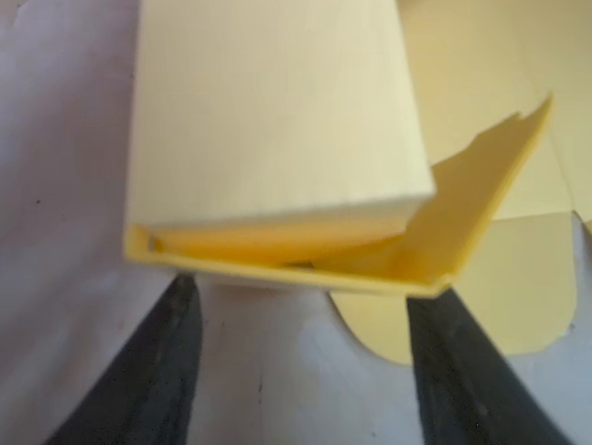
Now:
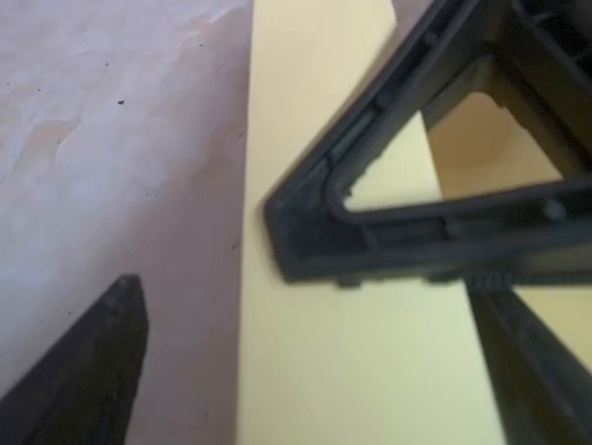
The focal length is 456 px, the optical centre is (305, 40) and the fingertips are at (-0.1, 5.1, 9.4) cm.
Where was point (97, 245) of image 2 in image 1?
[70, 124]
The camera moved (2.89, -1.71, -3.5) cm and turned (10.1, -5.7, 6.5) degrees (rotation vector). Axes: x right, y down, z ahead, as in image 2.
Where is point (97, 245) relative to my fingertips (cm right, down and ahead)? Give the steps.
Same point in image 1: (70, 124)
Lens distortion: small
With the camera's turn undone = (70, 124) rotated by (-10.1, 5.7, -6.5) degrees = (129, 229)
Shift in x = 129 - 97 = 32 px
Pixels from centre = 129 - 305 = -176 px
Depth = (focal length · move right - pixels from centre · move ahead) / shift = (456 · 2.89 - (-176) · (-3.5)) / 32 = (1317.84 - 616) / 32 = 701.84 / 32 = 21.9 cm
Right of the camera ≈ -10.1 cm
Down from the camera ≈ 9.3 cm
From the fingertips = (right, down, depth) - fingertips = (-10.1, 9.3, 21.9) - (-0.1, 5.1, 9.4) = (-10.0, 4.2, 12.5) cm
Would closing now pinch that exact spot? no
